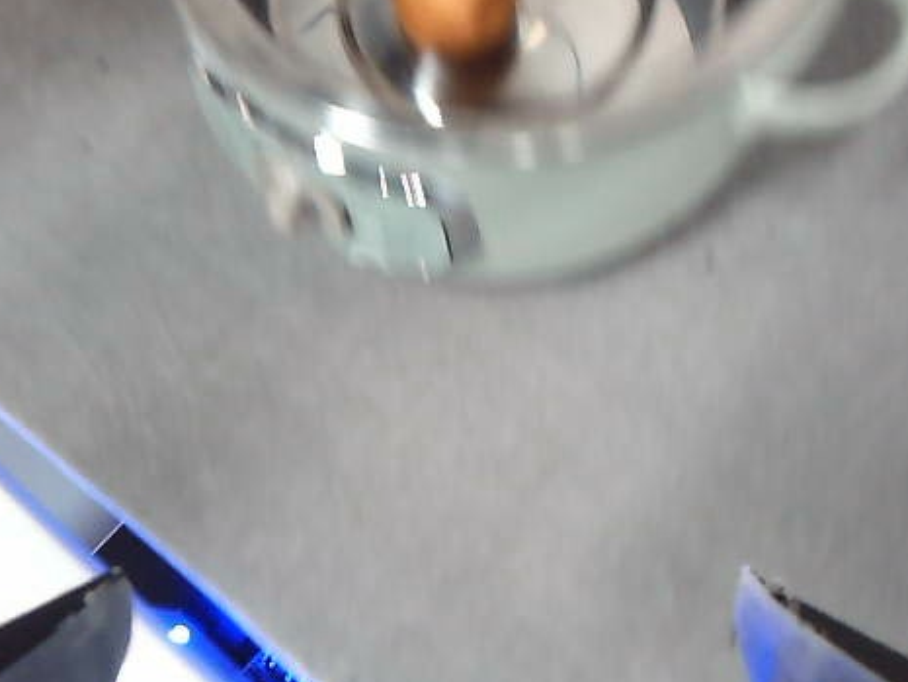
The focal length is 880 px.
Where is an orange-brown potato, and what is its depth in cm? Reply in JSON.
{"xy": [457, 2], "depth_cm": 32.8}
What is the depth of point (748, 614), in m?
0.131
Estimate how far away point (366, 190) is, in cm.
29.9
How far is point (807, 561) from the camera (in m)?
0.375
